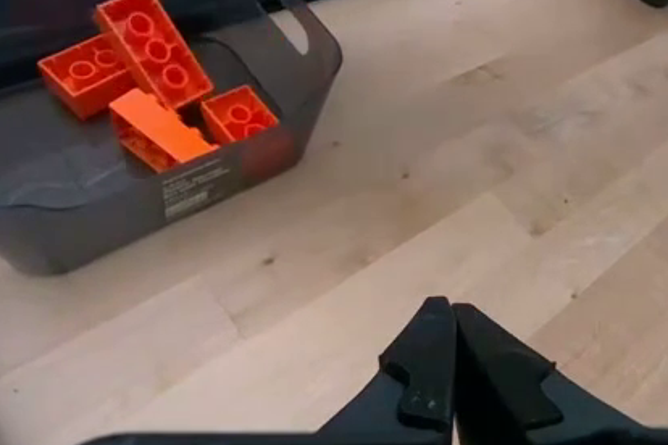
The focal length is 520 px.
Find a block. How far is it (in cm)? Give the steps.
Location: (133, 20)
Edge pixels: (128, 65), (178, 33)
Size in the image = √((178 - 128)² + (65 - 33)²) = 59 px
Actual size ≈ 3.5 cm
Distance from the camera = focal length × actual size / size in the image = 520 × 3.5 / 59 = 30.8 cm
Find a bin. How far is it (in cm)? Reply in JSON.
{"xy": [21, 170], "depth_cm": 29.0}
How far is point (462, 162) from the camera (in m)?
0.381
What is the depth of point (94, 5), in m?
0.306
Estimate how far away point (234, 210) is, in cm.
31.5
